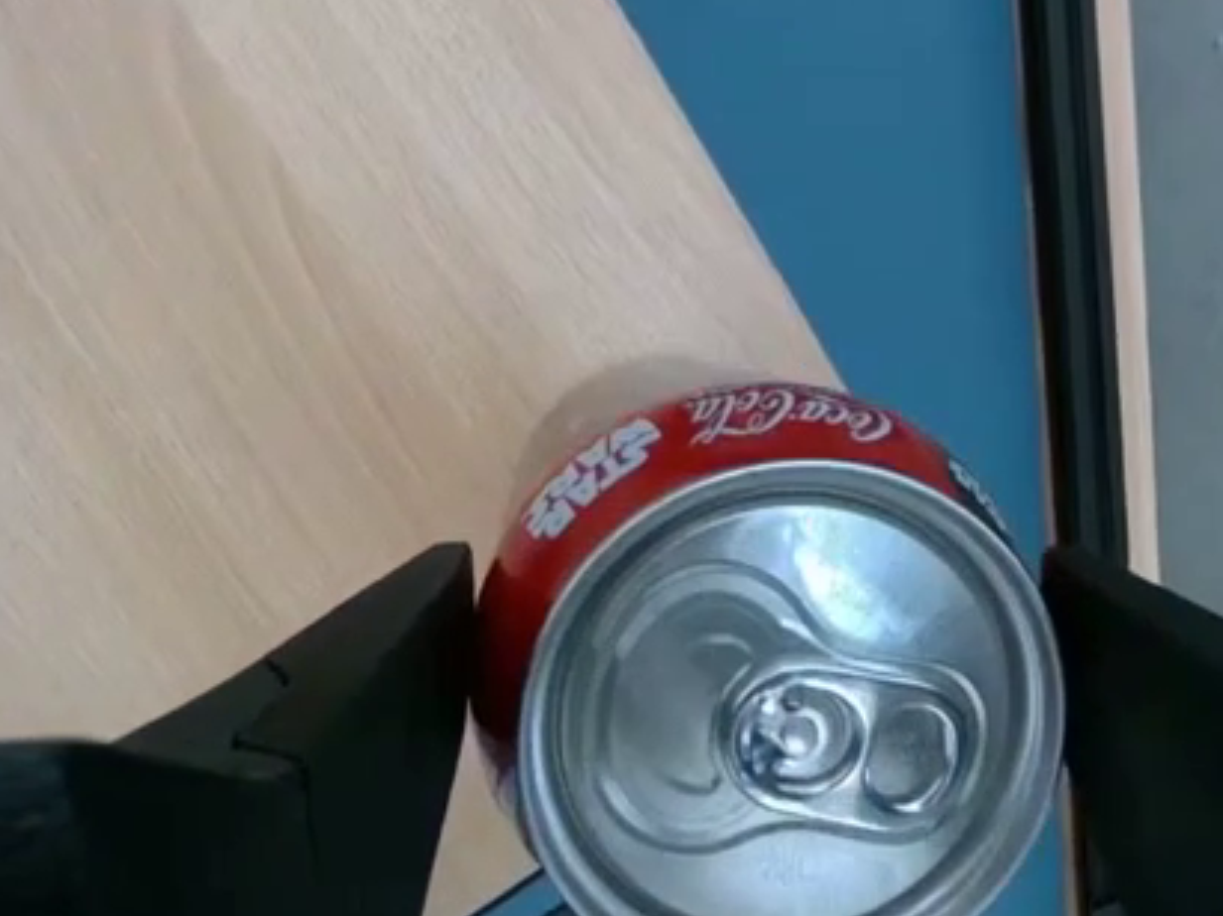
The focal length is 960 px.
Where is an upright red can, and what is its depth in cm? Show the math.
Pixel: (760, 643)
Opposite edges: (480, 669), (1060, 669)
Span in pixels = 1060 - 480 = 580 px
Actual span ≈ 5.5 cm
Distance from the camera = focal length · actual span / span in pixels = 960 · 5.5 / 580 = 9.1 cm
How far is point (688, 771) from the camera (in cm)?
8.9
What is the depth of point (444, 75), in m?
0.199
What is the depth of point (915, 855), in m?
0.092
